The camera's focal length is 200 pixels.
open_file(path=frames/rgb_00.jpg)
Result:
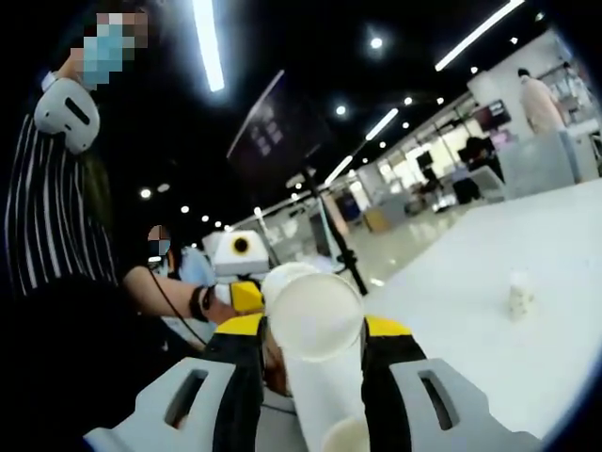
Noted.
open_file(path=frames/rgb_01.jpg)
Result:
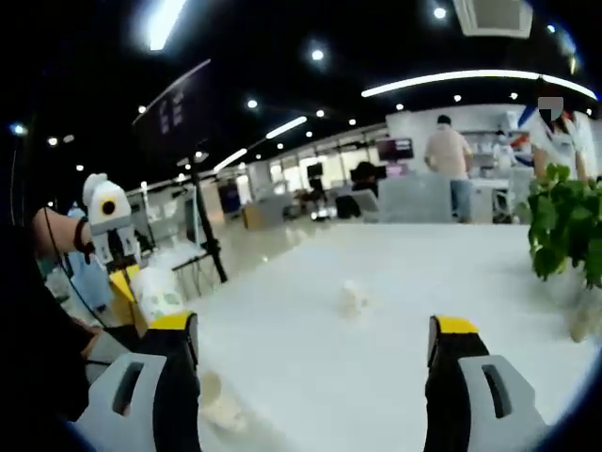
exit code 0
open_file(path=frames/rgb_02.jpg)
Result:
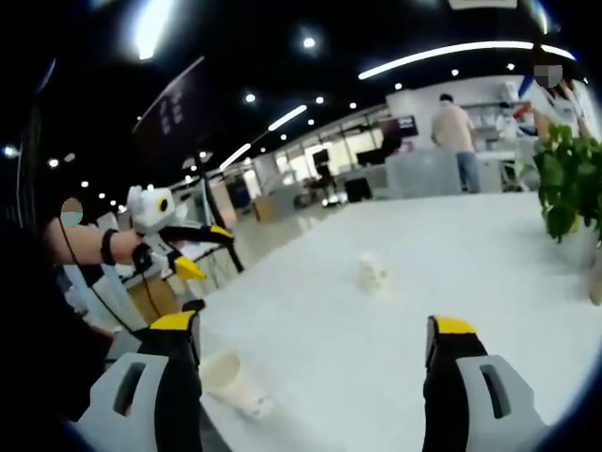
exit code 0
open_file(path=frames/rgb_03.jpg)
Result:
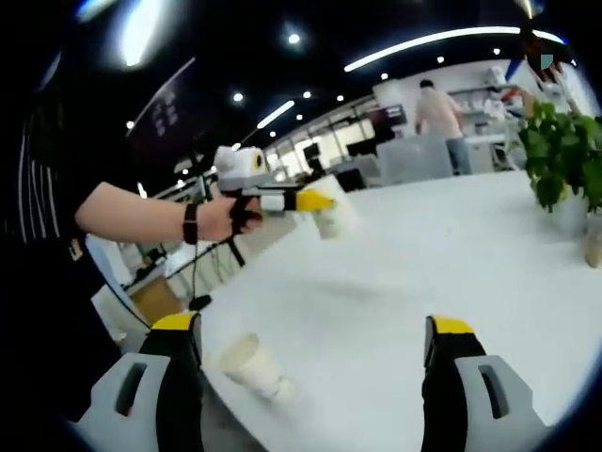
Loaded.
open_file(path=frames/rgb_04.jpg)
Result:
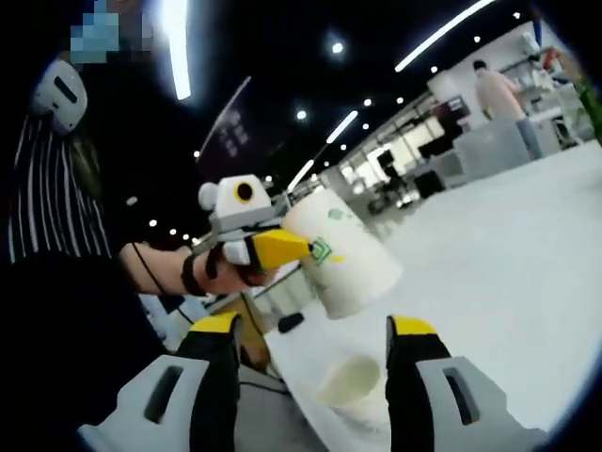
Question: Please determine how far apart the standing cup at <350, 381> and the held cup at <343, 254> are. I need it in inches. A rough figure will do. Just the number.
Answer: 6

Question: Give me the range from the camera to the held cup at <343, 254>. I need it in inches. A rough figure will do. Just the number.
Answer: 5

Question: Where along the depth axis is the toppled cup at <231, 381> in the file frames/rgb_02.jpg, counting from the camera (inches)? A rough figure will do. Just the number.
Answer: 6

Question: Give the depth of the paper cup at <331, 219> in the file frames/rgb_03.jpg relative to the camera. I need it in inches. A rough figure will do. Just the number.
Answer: 11

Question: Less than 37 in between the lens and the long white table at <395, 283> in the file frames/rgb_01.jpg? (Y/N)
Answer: Y

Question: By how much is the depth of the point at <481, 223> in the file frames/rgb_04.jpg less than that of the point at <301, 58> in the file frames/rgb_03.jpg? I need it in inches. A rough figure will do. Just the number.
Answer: 77

